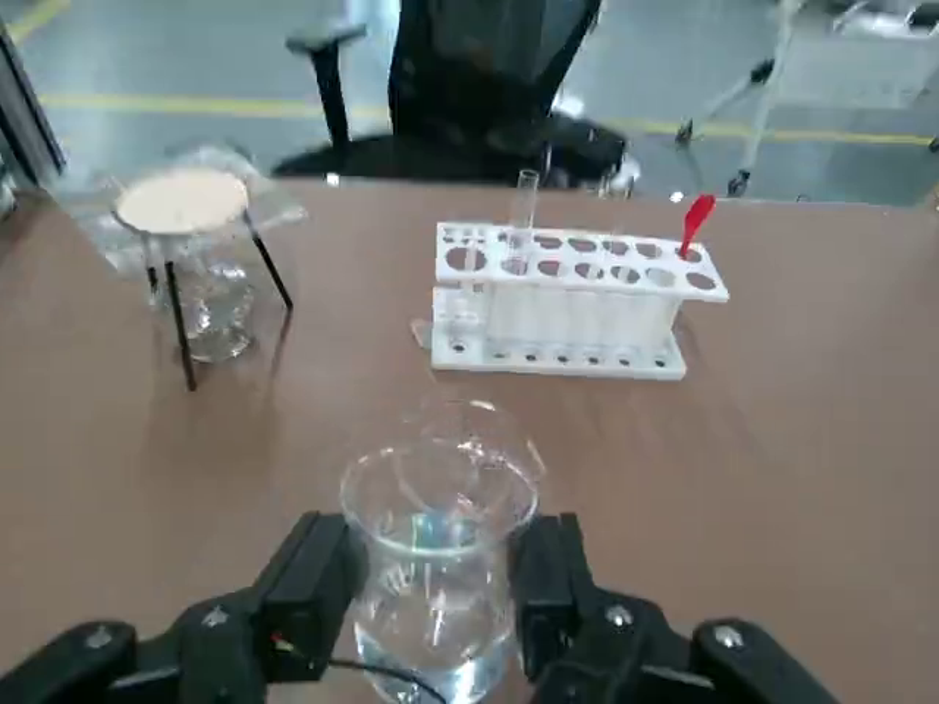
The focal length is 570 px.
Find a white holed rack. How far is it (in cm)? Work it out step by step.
Location: (575, 304)
Edge pixels: (435, 294), (679, 307)
Apparent size = √((679 − 435)² + (307 − 294)²) = 244 px
True size ≈ 21.4 cm
Depth = focal length × true size / apparent size = 570 × 21.4 / 244 = 50.0 cm
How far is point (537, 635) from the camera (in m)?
0.109
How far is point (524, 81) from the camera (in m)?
1.225
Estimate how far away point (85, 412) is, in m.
0.410
